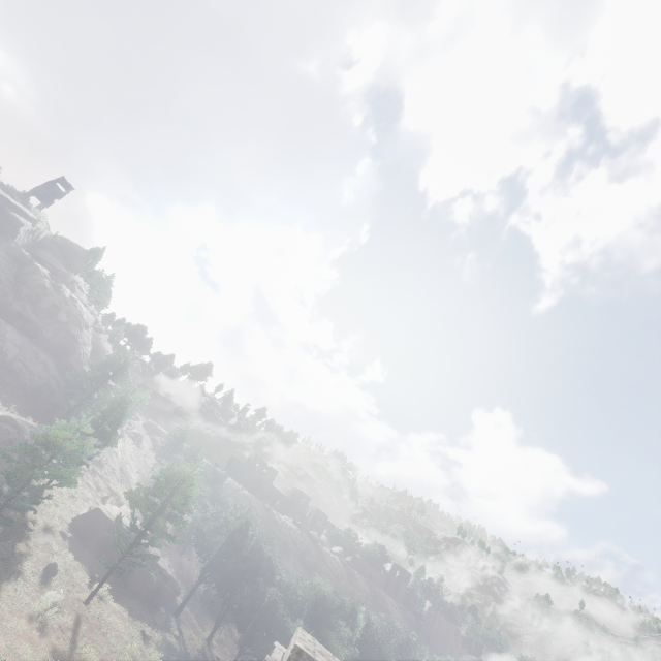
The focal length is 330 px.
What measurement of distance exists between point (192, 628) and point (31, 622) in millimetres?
23387

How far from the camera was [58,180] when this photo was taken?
68.6 m

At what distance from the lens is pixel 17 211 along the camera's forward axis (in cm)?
5094

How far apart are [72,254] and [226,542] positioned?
60.3 metres

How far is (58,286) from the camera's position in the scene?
47469mm

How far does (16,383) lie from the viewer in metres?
39.4

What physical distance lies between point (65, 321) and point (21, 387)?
1003cm

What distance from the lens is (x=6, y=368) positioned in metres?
38.3

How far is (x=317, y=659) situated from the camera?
5848 millimetres

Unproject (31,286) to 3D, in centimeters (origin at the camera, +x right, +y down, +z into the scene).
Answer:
(-4065, -597, 4494)

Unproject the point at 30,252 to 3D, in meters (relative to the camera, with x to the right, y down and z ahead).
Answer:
(-49.84, -12.95, 54.91)

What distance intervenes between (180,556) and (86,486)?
23.6 meters

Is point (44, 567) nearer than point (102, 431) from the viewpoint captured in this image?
Yes

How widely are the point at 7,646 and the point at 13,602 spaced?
9.56 ft

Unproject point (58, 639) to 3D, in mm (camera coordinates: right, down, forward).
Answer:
(-16649, 18923, 20219)

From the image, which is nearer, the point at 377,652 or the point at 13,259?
the point at 377,652

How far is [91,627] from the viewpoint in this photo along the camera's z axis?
76.1 feet

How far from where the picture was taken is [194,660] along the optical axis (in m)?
31.4

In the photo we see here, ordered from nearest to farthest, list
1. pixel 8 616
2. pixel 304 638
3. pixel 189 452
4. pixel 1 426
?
1. pixel 304 638
2. pixel 8 616
3. pixel 1 426
4. pixel 189 452

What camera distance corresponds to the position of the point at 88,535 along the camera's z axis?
1236 inches

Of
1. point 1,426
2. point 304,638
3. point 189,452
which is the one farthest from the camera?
point 189,452

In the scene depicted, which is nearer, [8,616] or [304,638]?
[304,638]

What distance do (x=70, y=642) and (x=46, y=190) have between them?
258 feet
